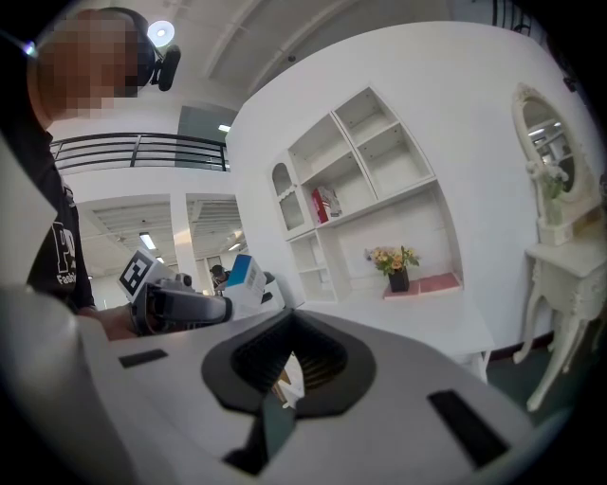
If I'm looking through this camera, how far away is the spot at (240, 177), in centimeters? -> 194.5 cm
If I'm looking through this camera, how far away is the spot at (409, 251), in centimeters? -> 53.9 cm
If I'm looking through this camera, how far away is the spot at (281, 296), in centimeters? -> 138.7 cm
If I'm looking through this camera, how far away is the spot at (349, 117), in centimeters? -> 73.7 cm
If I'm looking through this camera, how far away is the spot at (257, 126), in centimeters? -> 153.3 cm
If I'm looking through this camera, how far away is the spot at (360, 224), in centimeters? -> 93.8 cm
